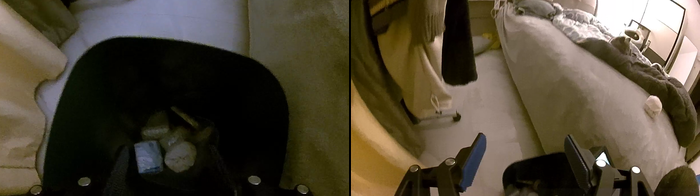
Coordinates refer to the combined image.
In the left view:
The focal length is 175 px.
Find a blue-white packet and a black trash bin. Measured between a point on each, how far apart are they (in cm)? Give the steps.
Blue-white packet: pixel (149, 157), depth ≈ 37.1 cm
Black trash bin: pixel (269, 95), depth ≈ 13.8 cm
Gap in the image plane ≈ 18.7 cm
Depth gap = 37.1 − 13.8 = 23.3 cm
Distance = √(gap in the image plane² + depth gap²) = √(18.7² + 23.3²) = 29.9 cm
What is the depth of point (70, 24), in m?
0.50
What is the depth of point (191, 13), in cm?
49.1
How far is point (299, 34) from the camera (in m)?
0.14
